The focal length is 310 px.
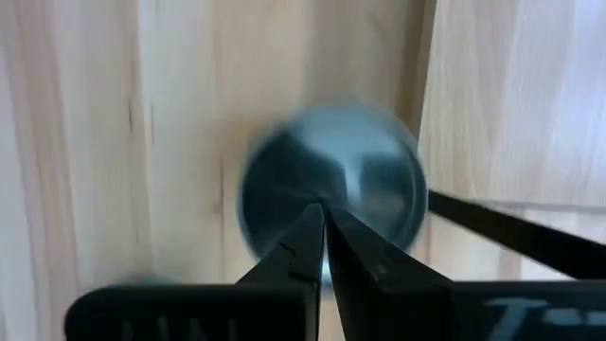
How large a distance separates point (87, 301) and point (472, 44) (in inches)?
7.19

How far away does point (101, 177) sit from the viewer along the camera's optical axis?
0.184m

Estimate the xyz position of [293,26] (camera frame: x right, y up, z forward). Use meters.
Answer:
(-0.004, 0.087, 0.188)

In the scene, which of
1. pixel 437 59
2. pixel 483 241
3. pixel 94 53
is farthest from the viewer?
pixel 483 241

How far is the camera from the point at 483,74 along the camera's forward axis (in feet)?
0.519

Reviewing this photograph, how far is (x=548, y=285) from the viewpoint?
0.036 meters

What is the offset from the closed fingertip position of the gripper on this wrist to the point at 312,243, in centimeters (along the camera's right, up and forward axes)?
(-0.7, 0.0, -3.4)

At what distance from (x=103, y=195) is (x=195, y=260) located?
6.8 centimetres

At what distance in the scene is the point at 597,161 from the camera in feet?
0.560

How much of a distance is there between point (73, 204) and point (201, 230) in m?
0.077

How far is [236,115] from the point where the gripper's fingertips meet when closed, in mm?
107

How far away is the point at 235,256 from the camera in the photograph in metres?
0.198

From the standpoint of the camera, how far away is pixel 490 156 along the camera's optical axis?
0.162m

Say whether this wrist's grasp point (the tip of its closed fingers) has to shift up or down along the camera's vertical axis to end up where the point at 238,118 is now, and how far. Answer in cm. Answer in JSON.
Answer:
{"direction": "up", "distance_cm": 4.9}

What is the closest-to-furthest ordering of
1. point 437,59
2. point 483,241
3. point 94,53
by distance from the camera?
point 437,59 < point 94,53 < point 483,241

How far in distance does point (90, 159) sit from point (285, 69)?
128 millimetres

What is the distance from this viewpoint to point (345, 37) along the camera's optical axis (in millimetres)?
192

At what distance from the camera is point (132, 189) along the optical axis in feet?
0.613

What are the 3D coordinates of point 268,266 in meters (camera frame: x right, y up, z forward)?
(-0.007, -0.020, 0.065)

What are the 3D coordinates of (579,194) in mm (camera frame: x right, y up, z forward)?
(157, -14, 172)

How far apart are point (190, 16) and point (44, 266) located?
0.175 meters

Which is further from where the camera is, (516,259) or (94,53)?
(516,259)

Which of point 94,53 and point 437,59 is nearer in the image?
point 437,59

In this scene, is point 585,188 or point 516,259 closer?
point 585,188

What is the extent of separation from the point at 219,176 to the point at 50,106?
10.4 cm

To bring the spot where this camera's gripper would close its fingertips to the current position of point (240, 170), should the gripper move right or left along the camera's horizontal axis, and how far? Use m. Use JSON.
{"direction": "left", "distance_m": 0.048}

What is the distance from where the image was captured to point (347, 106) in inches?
7.72
